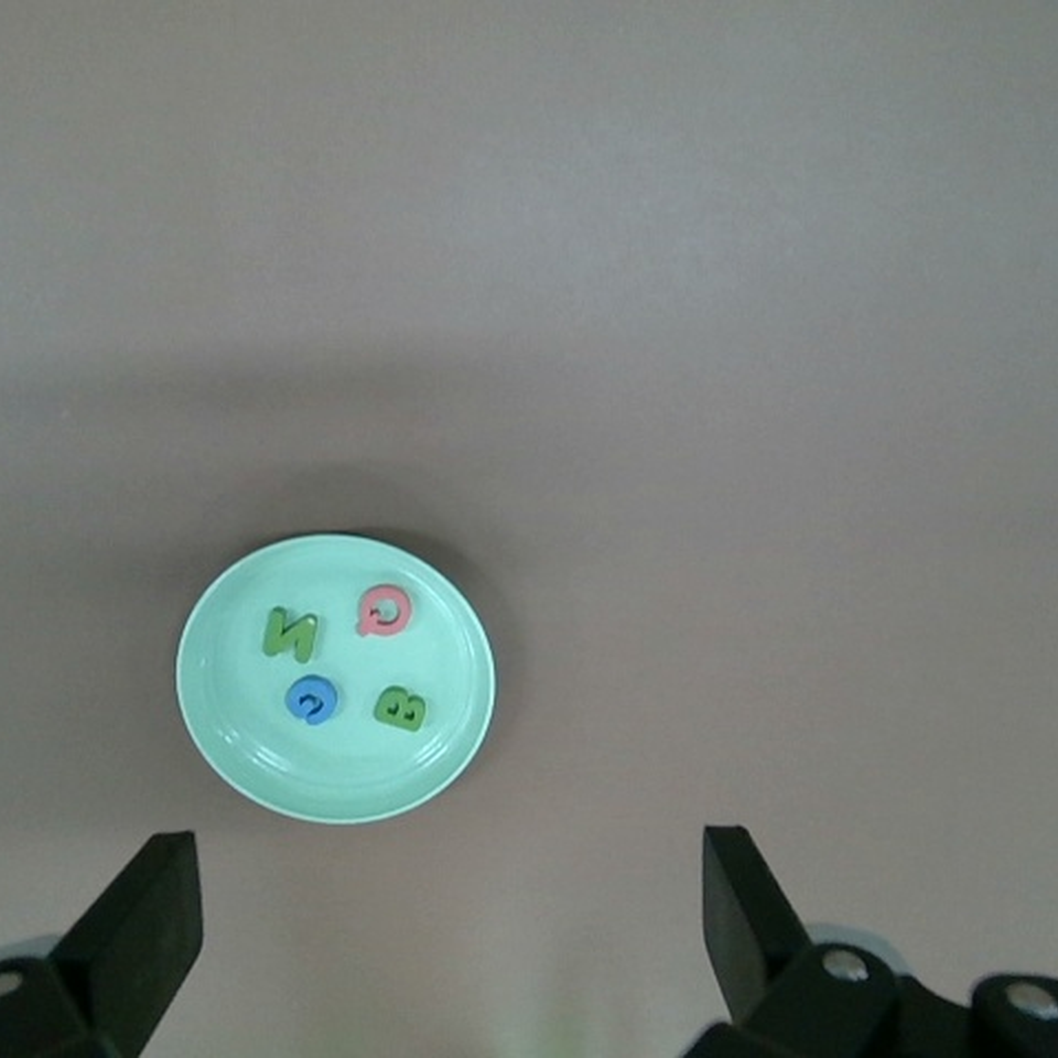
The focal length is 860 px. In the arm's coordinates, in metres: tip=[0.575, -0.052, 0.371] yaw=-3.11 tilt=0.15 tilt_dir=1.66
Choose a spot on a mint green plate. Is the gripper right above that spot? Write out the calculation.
Mint green plate: pixel (239, 739)
Where the gripper would land: (478, 472)
Gap right in the image: about -0.160 m
Gap up in the image: about -0.173 m
Image right, in the arm's axes = (cos(yaw), sin(yaw)) = (cos(-3.11), sin(-3.11)) = (-1.000, -0.032)
Image up, in the arm's axes = (-sin(yaw), cos(yaw)) = (0.032, -1.000)
Move = gap right * image right + gap up * image up = -0.160 * (-1.000, -0.032) + (-0.173) * (0.032, -1.000) = (0.154, 0.178) m
Goal = tip + move = (0.575, -0.052) + (0.154, 0.178) = (0.729, 0.126) m
Distance to move = sqrt(0.154^2 + 0.178^2) = 0.235 m
Lined up (within 0.02 m)? 0.235 >= 0.02, so no
